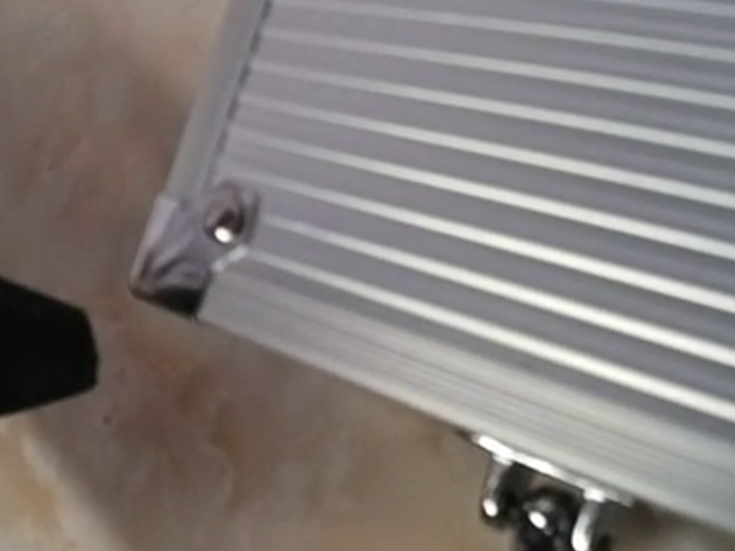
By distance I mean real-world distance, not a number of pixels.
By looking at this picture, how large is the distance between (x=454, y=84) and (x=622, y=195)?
26 millimetres

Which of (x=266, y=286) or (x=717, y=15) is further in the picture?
(x=266, y=286)

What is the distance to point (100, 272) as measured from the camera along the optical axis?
24.4cm

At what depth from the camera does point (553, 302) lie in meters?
0.109

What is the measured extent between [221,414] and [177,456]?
0.049 feet

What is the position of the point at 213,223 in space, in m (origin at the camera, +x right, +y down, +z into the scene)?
(-0.021, -0.007, 0.138)

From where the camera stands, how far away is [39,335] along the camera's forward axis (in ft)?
0.593

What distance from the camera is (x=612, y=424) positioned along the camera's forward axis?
0.337ft

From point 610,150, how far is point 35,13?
0.223 metres

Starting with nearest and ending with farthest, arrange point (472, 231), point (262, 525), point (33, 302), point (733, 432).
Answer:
point (733, 432) < point (472, 231) < point (33, 302) < point (262, 525)

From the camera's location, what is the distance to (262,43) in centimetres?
14.1

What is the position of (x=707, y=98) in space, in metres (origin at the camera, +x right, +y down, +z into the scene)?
(0.035, -0.018, 0.103)

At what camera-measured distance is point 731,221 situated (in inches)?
3.91

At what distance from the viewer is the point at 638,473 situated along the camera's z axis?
10.0cm

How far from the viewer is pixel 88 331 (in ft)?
0.603

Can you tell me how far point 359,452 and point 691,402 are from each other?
10.1 centimetres

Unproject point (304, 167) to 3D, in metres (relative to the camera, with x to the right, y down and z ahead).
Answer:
(-0.008, -0.014, 0.132)

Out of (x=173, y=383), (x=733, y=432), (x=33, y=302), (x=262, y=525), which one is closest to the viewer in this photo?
(x=733, y=432)

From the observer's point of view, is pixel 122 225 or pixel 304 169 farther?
pixel 122 225

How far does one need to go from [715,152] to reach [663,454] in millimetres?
30

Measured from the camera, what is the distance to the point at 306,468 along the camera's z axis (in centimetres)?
19.8

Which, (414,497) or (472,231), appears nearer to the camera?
(472,231)
